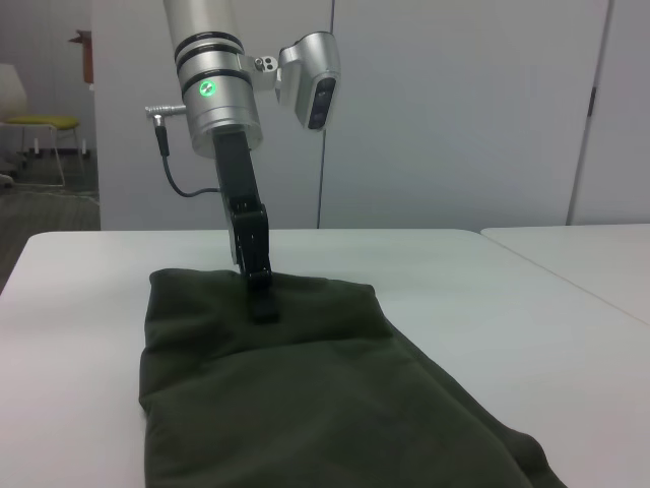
(1) Is the surface at x=129, y=309 nearer to the camera than the surface at x=578, y=161, or the other way round?
Solution: the surface at x=129, y=309
(2) Is the surface at x=506, y=366 nearer to the camera than the surface at x=621, y=466, or the other way round?
Solution: the surface at x=621, y=466
(3) Is the surface at x=224, y=226 nearer to the camera than the surface at x=92, y=367, or the other way round?
Solution: the surface at x=92, y=367
